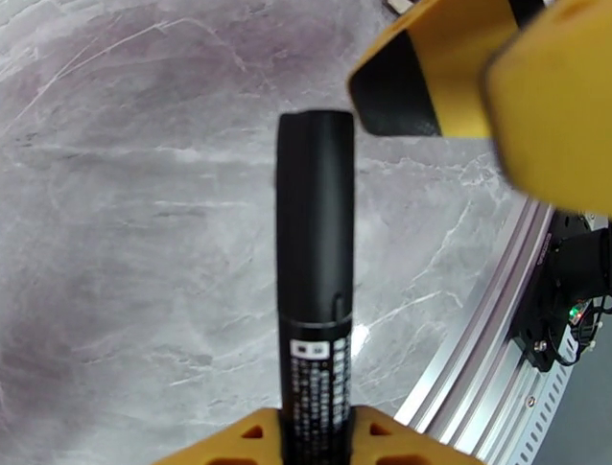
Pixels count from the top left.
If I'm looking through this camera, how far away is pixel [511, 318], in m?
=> Around 0.297 metres.
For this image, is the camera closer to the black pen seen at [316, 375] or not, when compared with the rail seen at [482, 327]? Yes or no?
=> Yes.
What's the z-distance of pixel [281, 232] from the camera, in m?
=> Around 0.071 metres.
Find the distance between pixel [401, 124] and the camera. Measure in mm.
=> Around 92 millimetres.
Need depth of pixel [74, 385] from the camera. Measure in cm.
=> Around 16.6 centimetres.
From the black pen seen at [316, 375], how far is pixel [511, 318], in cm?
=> Around 28.4 centimetres.
